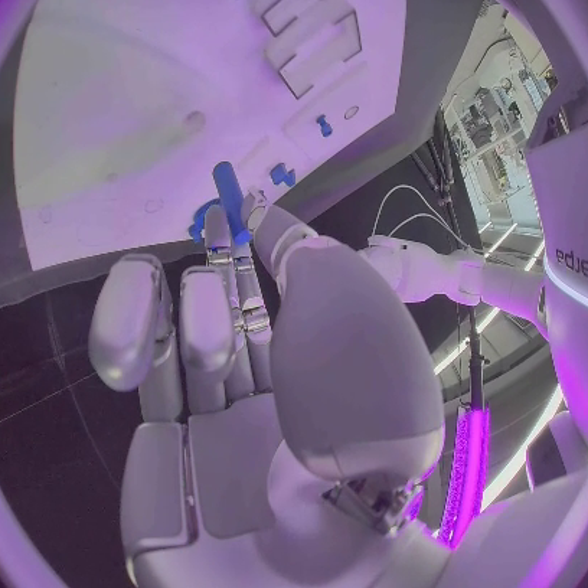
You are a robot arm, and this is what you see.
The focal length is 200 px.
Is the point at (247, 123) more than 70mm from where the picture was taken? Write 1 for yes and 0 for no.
1
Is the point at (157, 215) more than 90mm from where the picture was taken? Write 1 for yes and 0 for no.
1
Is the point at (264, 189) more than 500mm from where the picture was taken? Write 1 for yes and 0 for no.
0
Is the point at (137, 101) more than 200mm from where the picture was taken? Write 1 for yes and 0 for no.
0
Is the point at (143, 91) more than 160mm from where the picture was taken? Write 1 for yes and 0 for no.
0
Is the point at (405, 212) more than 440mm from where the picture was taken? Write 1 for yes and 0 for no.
1
